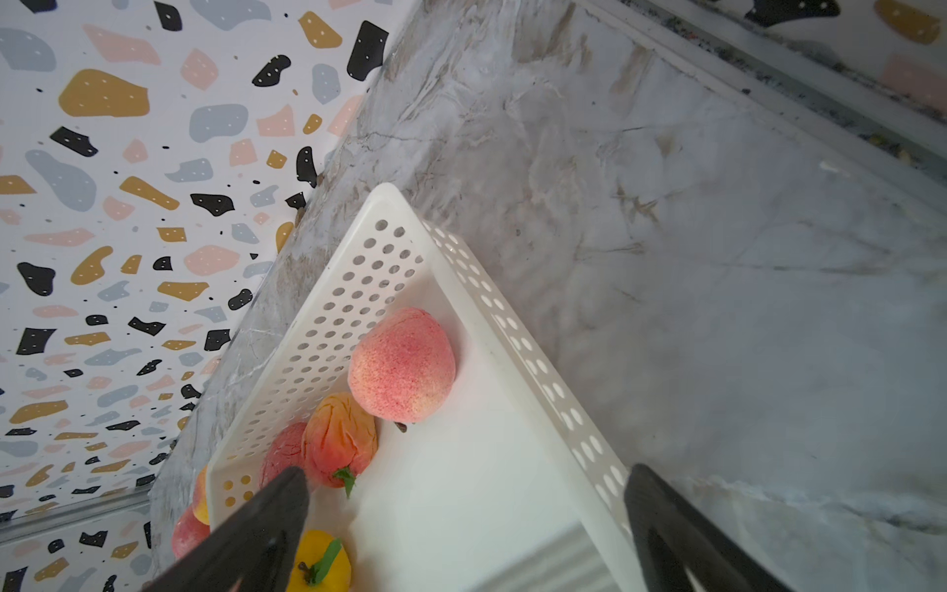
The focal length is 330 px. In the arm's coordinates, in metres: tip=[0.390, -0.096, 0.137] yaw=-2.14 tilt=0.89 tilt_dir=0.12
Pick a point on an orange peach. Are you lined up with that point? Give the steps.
Orange peach: pixel (402, 371)
Spot straight below the gripper: (600, 423)
Offset right in the image: about -0.096 m
Offset up in the image: about 0.026 m
Image right, in the arm's axes = (cos(yaw), sin(yaw)) = (cos(-2.14), sin(-2.14)) = (-0.539, -0.842)
Image up, in the arm's axes = (-sin(yaw), cos(yaw)) = (0.842, -0.539)
Move = offset right * image right + offset up * image up = -0.096 * (-0.539, -0.842) + 0.026 * (0.842, -0.539) = (0.074, 0.067) m
New position = tip + move = (0.390, -0.096) + (0.074, 0.067) = (0.464, -0.029) m
Distance to move = sqrt(0.074^2 + 0.067^2) = 0.100 m
Lined up (within 0.02 m)? 0.100 >= 0.02, so no
